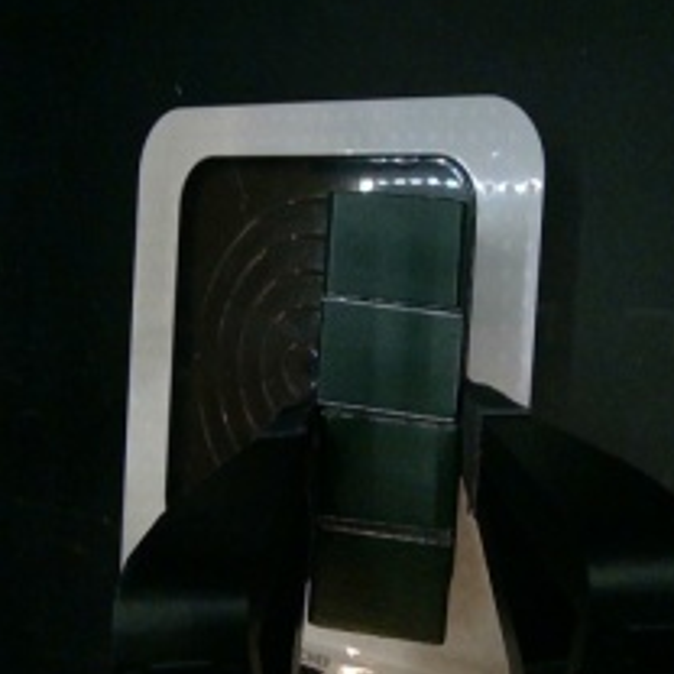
**Question:** Does the photo show a stove? Yes or no?
**Answer:** yes

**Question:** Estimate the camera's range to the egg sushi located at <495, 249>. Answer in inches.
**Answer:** not in this picture

**Question:** Which object has the greater depth, the spot at <221, 247> or the spot at <591, 150>?
**Answer:** the spot at <221, 247>

